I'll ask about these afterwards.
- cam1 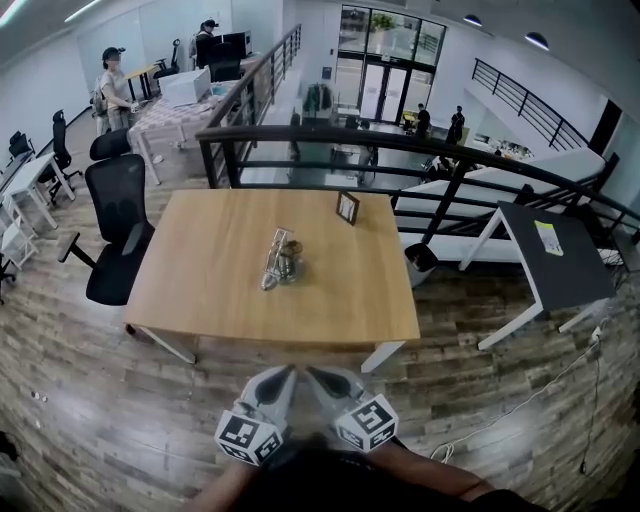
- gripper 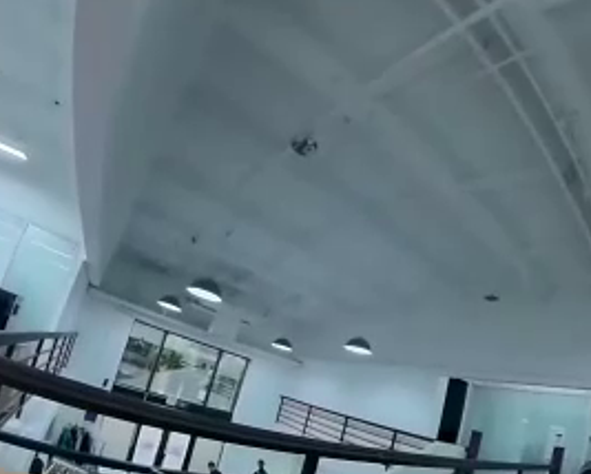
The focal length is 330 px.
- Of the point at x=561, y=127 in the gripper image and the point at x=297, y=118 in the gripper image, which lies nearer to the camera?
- The point at x=561, y=127 in the gripper image.
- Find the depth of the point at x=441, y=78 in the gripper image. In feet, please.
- Approx. 7.9ft.
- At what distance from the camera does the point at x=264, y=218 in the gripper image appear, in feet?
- Approx. 16.7ft.
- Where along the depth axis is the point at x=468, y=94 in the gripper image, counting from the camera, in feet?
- Approx. 7.9ft.
